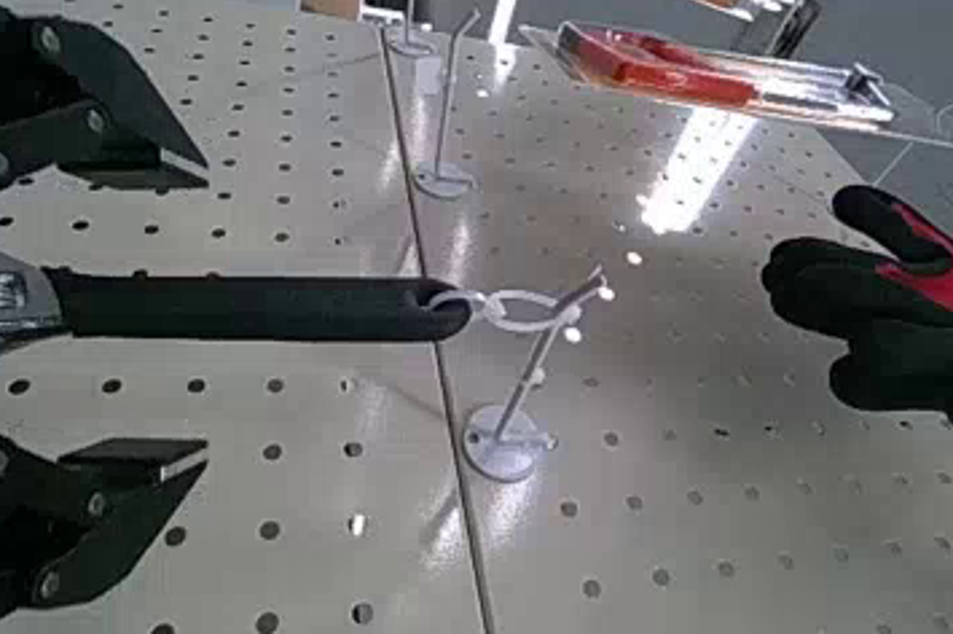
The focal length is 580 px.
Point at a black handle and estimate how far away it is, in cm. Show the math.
Position in the image: (315, 310)
Edge pixels: (59, 302), (467, 314)
Size in the image = √((467 − 59)² + (314 − 302)²) = 408 px
Real size ≈ 9.6 cm
Distance = focal length × real size ÷ size in the image = 580 × 9.6 ÷ 408 = 13.6 cm
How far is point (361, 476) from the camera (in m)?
0.213
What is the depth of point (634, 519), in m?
0.228
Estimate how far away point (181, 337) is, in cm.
14.0
